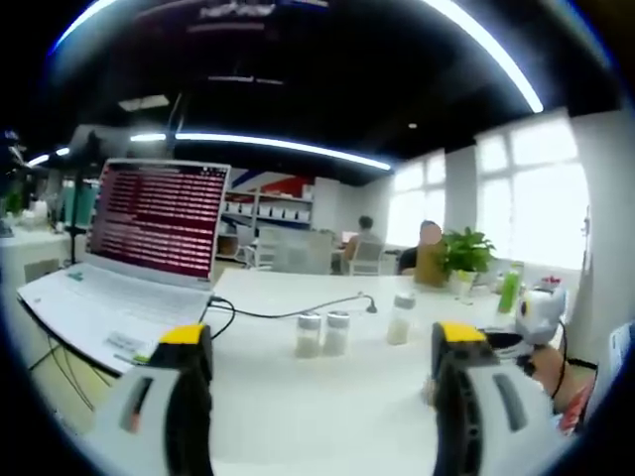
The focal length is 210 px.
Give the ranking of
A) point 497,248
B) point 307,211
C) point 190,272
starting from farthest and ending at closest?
point 307,211, point 497,248, point 190,272

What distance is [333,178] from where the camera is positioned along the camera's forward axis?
5.25 m

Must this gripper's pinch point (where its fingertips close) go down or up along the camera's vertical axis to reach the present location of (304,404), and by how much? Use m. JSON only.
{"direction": "down", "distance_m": 0.194}

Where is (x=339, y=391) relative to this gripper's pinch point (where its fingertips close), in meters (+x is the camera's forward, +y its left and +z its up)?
(0.143, -0.029, -0.200)

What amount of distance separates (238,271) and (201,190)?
79.3 centimetres

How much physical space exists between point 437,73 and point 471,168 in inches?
58.67

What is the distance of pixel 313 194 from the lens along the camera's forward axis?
5.09 metres

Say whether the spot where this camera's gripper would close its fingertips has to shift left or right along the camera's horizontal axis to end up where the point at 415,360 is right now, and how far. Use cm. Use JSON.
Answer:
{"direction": "right", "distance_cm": 20.0}

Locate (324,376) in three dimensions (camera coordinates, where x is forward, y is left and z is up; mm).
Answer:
(307, -3, -248)

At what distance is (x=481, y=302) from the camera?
2.463 feet

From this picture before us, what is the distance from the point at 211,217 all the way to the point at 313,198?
4817mm

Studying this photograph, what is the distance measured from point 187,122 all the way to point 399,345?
4.21 meters

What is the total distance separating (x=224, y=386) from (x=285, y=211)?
4797mm

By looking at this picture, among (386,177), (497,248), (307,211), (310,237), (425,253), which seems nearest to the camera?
(425,253)

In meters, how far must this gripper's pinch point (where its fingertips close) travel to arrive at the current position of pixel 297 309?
0.54

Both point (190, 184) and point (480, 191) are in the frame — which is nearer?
point (190, 184)

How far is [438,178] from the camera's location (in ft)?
9.85

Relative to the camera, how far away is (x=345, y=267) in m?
2.98

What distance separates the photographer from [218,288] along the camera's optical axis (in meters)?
0.70

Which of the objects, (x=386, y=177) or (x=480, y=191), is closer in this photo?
(x=480, y=191)

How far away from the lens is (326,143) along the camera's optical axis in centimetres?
376.7

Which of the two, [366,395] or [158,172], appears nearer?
[366,395]

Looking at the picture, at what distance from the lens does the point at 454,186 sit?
2635mm

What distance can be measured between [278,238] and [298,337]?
1346 millimetres

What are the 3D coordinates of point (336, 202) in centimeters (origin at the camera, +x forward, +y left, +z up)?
(521.2, -34.2, 83.5)

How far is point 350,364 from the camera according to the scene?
1.149 ft

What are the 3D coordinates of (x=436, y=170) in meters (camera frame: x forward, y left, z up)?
(3.047, -1.918, 1.119)
